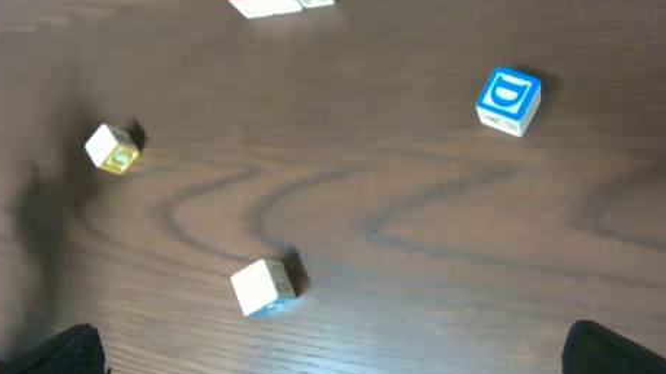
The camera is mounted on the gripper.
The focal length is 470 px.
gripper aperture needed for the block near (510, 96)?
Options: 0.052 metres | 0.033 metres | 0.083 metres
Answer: 0.033 metres
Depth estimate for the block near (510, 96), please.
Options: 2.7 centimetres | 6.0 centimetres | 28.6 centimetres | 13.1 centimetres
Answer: 28.6 centimetres
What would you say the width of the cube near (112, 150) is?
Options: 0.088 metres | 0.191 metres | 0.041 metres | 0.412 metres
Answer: 0.041 metres
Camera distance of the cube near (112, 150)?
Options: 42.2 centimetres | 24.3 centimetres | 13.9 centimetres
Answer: 42.2 centimetres
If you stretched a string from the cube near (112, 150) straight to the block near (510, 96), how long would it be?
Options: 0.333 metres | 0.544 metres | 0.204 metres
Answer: 0.333 metres
